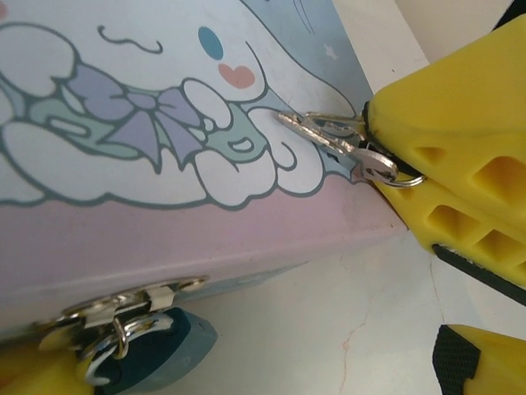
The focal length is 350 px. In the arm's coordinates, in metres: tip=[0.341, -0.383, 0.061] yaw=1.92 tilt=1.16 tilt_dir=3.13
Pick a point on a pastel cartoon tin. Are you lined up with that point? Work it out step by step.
Pastel cartoon tin: pixel (163, 133)
Spot straight below the gripper: (201, 362)
Gap right in the image ≈ -0.050 m
Gap up in the image ≈ 0.019 m
Image right, in the arm's axes = (cos(yaw), sin(yaw)) = (cos(1.92), sin(1.92)) = (-0.342, 0.940)
Image up, in the arm's axes = (-sin(yaw), cos(yaw)) = (-0.940, -0.342)
Move = gap right × image right + gap up × image up = -0.050 × (-0.342, 0.940) + 0.019 × (-0.940, -0.342) = (-0.001, -0.053) m
Target = tip + move = (0.341, -0.383) + (-0.001, -0.053) = (0.340, -0.436) m
Length of the move = √((-0.001)² + (-0.053)²) = 0.053 m
Lined up (within 0.02 m)? 0.053 ≥ 0.02, so no
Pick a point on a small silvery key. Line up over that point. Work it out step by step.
Small silvery key: pixel (327, 138)
Spot straight below the gripper: (201, 362)
Gap right in the image ≈ -0.016 m (measured parallel to the ground, though from here the point appears right of the landing spot)
Gap up in the image ≈ 0.036 m
Image right, in the arm's axes = (cos(yaw), sin(yaw)) = (cos(1.92), sin(1.92)) = (-0.342, 0.940)
Image up, in the arm's axes = (-sin(yaw), cos(yaw)) = (-0.940, -0.342)
Move = gap right × image right + gap up × image up = -0.016 × (-0.342, 0.940) + 0.036 × (-0.940, -0.342) = (-0.028, -0.027) m
Target = tip + move = (0.341, -0.383) + (-0.028, -0.027) = (0.313, -0.410) m
Length of the move = √((-0.028)² + (-0.027)²) = 0.039 m
Lined up already (within 0.02 m)? 0.039 ≥ 0.02, so no
